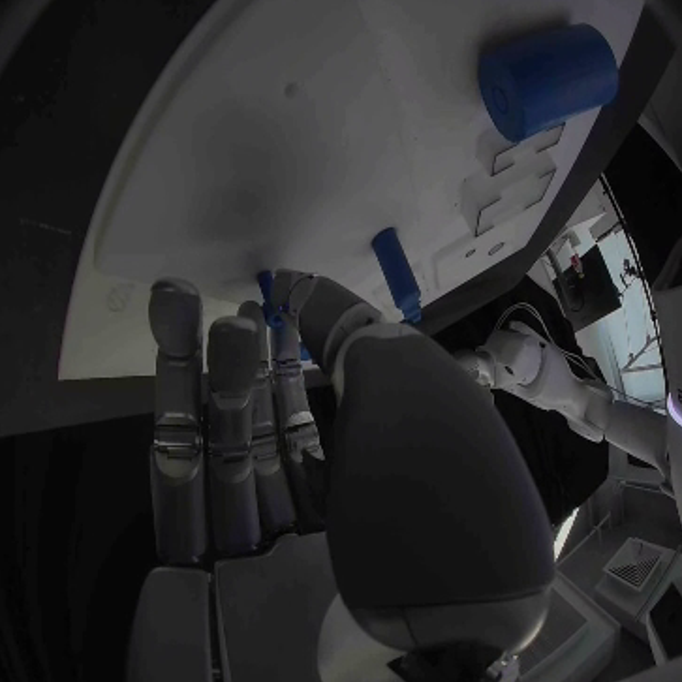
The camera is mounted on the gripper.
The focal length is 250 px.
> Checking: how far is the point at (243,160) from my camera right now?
About 3 in.
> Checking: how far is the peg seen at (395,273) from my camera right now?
About 6 in.
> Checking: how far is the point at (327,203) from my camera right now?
About 4 in.
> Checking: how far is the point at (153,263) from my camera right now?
About 3 in.
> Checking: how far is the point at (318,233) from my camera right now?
About 5 in.
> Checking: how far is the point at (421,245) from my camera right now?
About 8 in.
